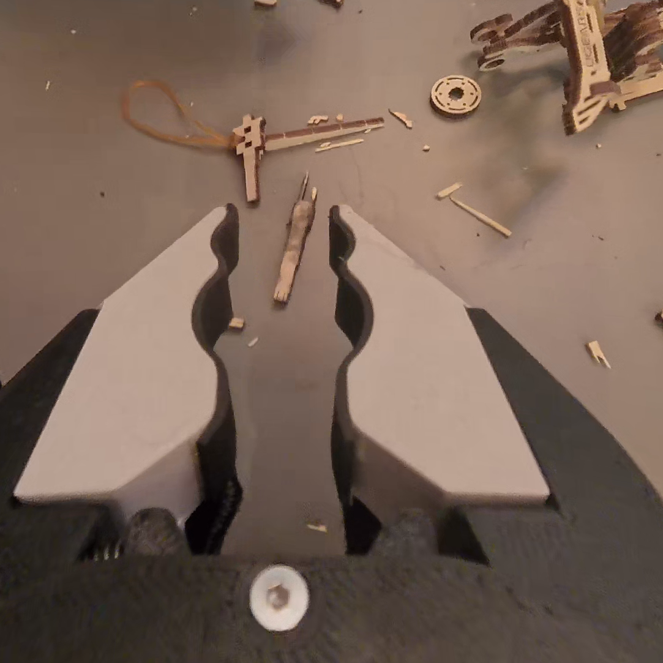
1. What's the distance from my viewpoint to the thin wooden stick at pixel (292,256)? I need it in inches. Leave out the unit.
7.3
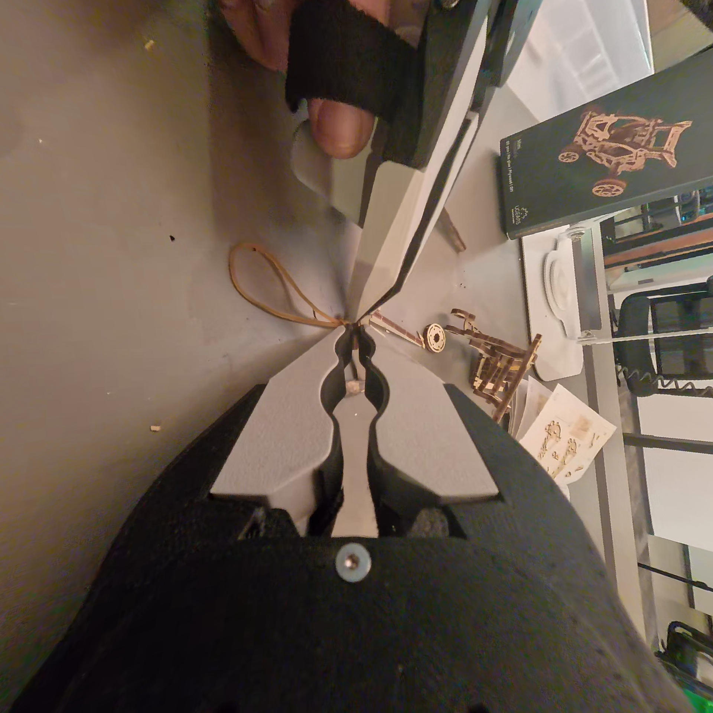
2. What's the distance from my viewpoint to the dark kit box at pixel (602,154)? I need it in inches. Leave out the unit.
9.7
